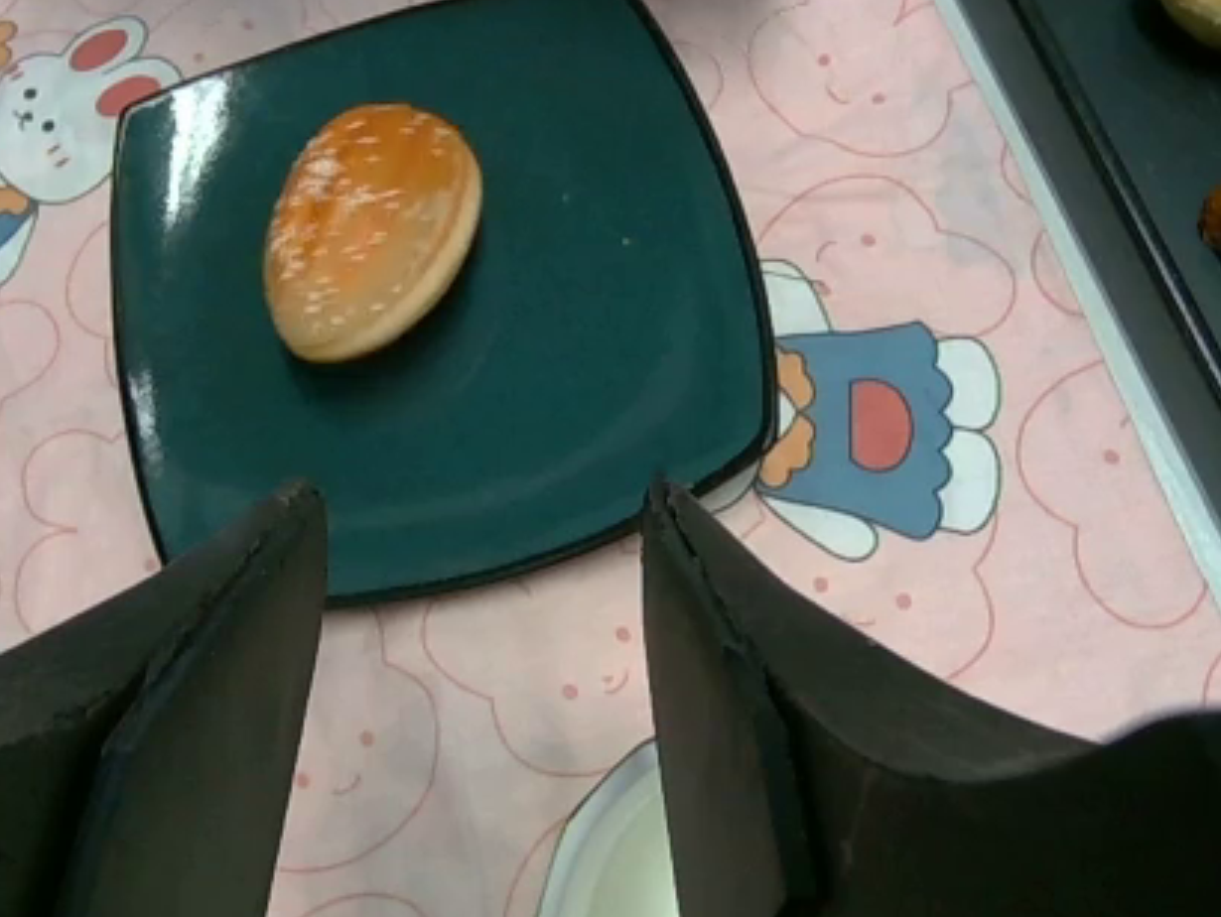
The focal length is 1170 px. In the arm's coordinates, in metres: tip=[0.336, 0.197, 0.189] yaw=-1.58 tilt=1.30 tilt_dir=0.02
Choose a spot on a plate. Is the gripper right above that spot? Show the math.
Plate: pixel (594, 355)
Where the gripper would land: (592, 701)
Gap right in the image ≈ 0.003 m
Gap up in the image ≈ 0.091 m
Image right, in the arm's axes = (cos(yaw), sin(yaw)) = (cos(-1.58), sin(-1.58)) = (-0.009, -1.000)
Image up, in the arm's axes = (-sin(yaw), cos(yaw)) = (1.000, -0.009)
Move = gap right × image right + gap up × image up = 0.003 × (-0.009, -1.000) + 0.091 × (1.000, -0.009) = (0.091, -0.004) m
Goal = tip + move = (0.336, 0.197) + (0.091, -0.004) = (0.427, 0.193) m
Length of the move = √(0.091² + (-0.004)²) = 0.091 m
Lined up (within 0.02 m)? 0.091 ≥ 0.02, so no
